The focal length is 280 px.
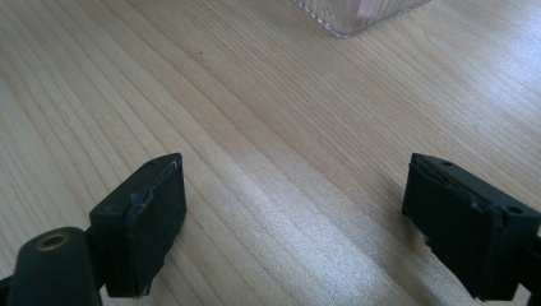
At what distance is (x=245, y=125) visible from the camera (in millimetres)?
120

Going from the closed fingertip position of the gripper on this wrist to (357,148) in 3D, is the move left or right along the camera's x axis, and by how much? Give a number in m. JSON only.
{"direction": "right", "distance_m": 0.027}

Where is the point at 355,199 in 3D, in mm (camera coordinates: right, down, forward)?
(32, 18, 104)

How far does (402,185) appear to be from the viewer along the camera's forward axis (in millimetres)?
107

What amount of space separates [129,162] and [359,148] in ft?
0.309

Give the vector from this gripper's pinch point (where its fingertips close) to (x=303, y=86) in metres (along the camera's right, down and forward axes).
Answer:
(0.007, -0.038, 0.018)

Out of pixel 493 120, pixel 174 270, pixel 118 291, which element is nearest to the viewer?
pixel 118 291

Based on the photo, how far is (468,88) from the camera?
0.129 meters

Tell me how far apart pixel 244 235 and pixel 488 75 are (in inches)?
5.36

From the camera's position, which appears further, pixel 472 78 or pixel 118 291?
pixel 472 78

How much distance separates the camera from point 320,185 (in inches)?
4.21

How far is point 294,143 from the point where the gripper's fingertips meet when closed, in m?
0.011

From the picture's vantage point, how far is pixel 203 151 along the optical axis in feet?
0.376

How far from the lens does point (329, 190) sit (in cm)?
10.6

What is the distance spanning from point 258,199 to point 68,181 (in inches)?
2.97

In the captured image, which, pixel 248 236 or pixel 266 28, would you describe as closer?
pixel 248 236

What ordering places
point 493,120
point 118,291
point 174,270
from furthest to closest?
point 493,120
point 174,270
point 118,291

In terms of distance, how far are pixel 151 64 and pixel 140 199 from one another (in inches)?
3.87

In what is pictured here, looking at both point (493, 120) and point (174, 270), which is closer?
point (174, 270)

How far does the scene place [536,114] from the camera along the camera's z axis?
12.1cm

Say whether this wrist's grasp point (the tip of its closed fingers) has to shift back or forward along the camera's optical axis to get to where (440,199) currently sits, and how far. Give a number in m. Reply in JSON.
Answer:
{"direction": "back", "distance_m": 0.042}

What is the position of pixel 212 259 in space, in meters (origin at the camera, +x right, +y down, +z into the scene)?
(-0.020, 0.036, 0.094)

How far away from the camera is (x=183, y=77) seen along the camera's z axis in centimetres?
13.4

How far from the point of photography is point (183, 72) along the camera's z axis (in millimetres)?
136

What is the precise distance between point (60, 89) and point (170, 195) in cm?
10.0

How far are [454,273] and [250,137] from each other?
8.2 cm

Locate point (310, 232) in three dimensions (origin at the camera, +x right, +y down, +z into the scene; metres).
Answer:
(0.014, 0.028, 0.098)
